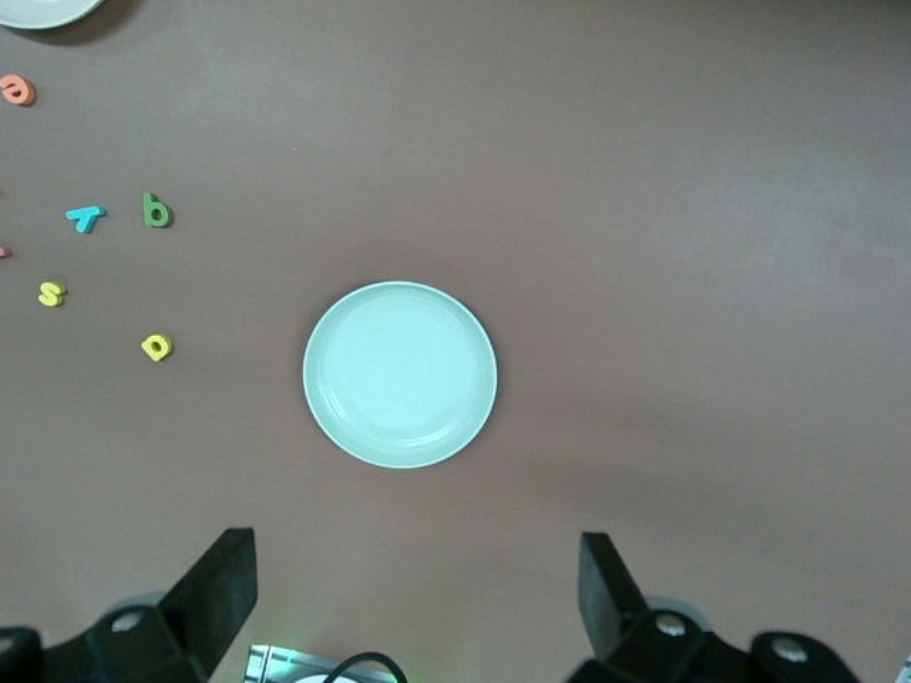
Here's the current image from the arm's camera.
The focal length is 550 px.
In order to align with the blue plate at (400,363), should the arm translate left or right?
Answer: Left
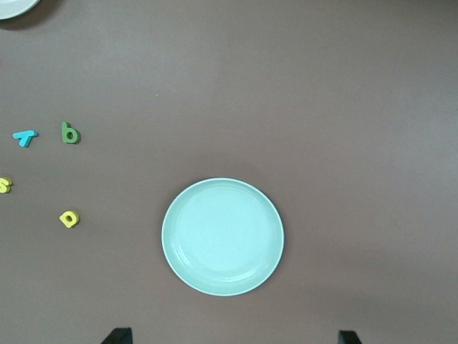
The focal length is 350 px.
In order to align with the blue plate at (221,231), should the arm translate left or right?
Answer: Left
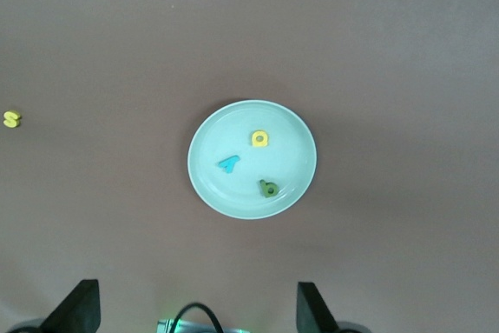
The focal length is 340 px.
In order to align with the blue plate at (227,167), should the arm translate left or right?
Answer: Right
